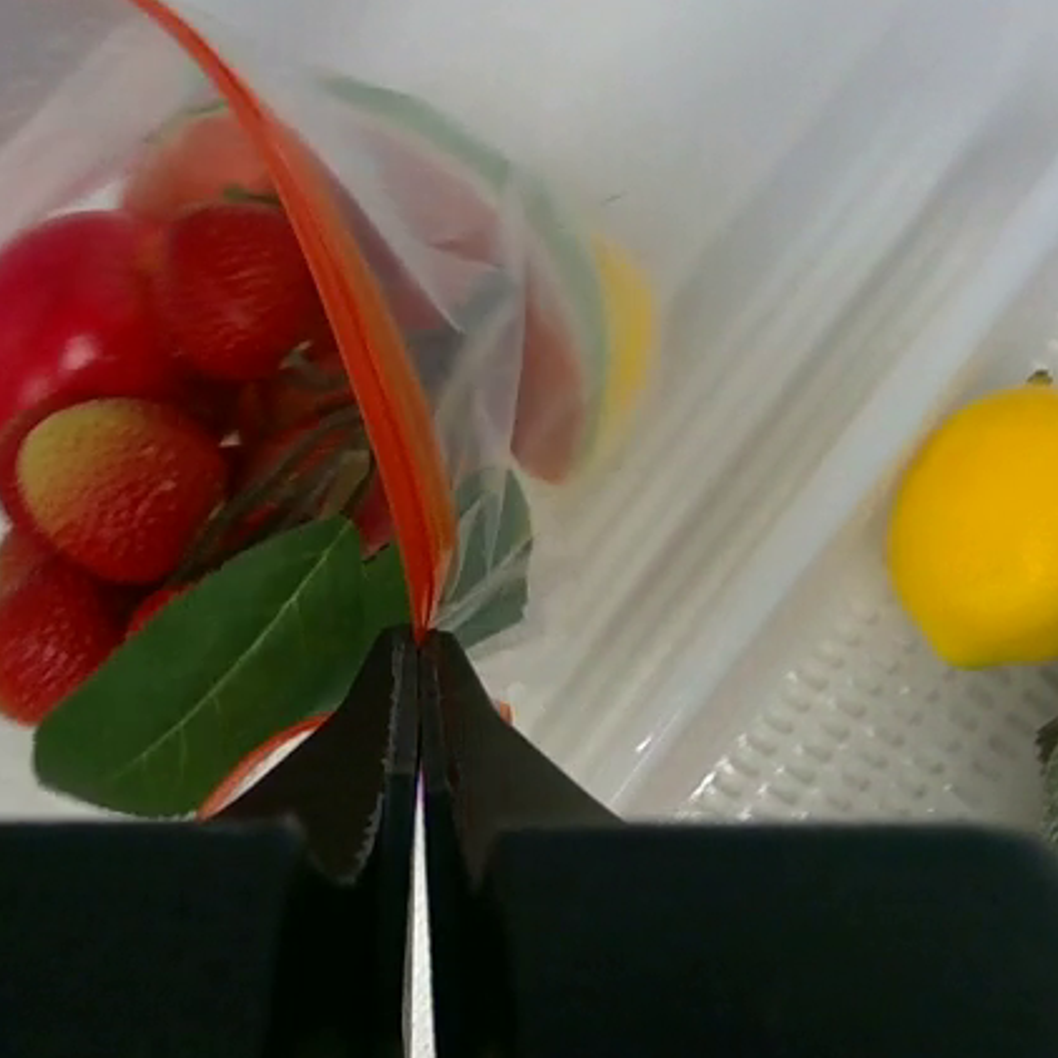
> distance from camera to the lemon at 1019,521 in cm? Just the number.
28.0
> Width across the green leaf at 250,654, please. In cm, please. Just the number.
2.9
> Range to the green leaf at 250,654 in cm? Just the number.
17.1
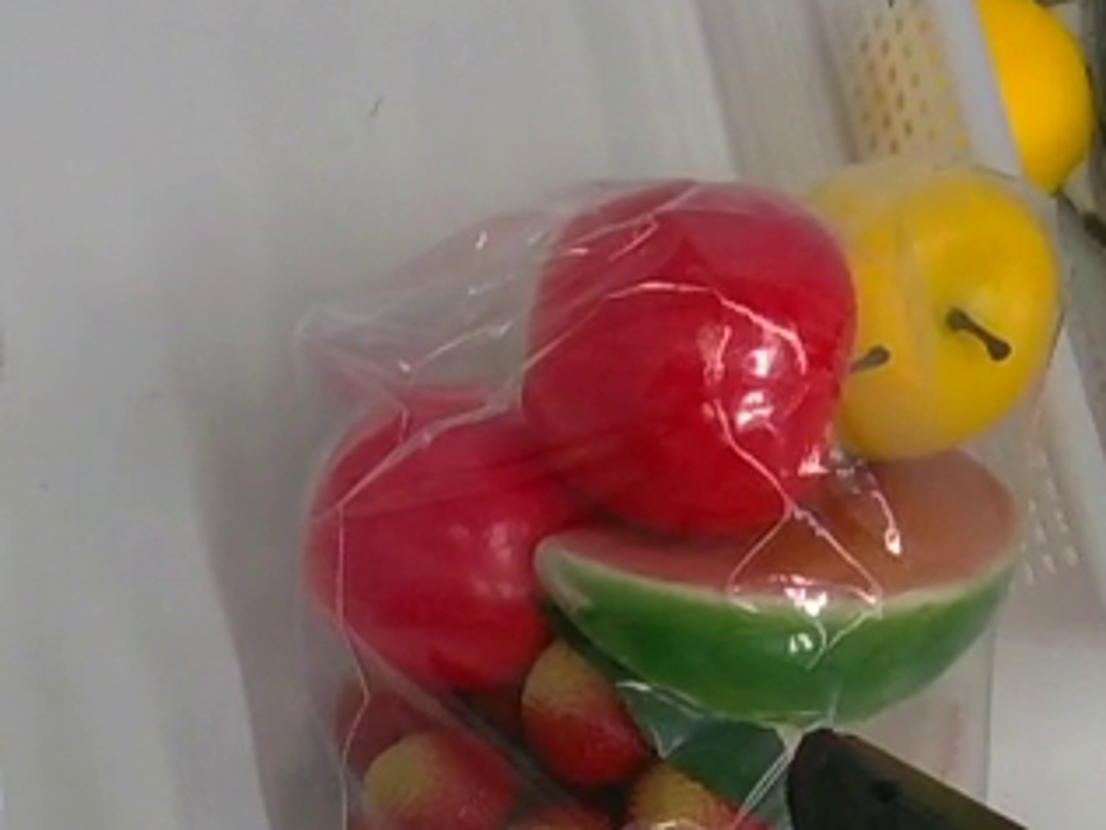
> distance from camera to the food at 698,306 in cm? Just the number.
29.5
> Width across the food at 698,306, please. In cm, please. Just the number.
7.0
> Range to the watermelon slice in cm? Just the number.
30.9
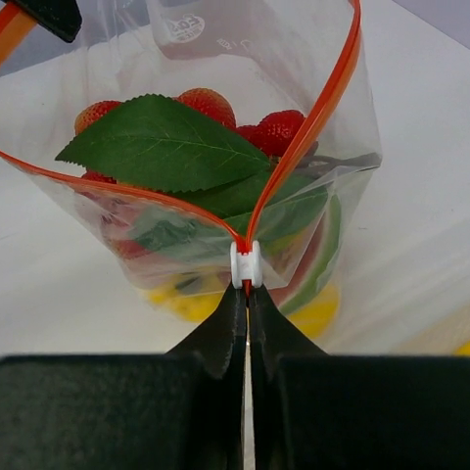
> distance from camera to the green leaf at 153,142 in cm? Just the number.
14.2
